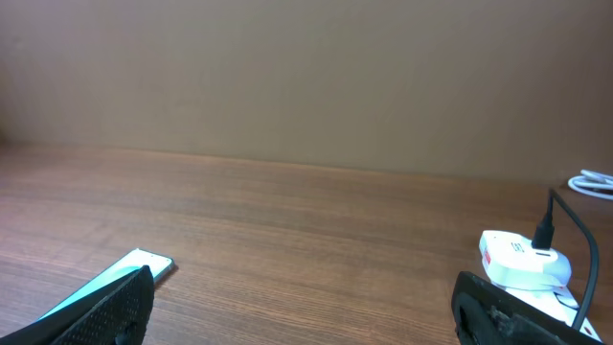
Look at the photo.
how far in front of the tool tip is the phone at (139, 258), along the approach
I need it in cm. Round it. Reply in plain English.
Along where the gripper points, the separation between its tips and the phone at (139, 258) is 23 cm.
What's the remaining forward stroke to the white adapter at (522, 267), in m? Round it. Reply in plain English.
Counting only the direction the gripper points, the white adapter at (522, 267) is ahead of the jaw tips by 0.16 m.
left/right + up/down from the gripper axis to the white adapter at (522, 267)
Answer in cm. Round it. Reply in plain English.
To center the white adapter at (522, 267) on the tool axis, the gripper moves 21 cm to the right and 13 cm down.
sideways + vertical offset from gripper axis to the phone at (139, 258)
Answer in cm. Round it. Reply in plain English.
In the end effector's frame, pointing the fingers straight at the phone at (139, 258) calls for a shift of 20 cm to the left and 18 cm down.
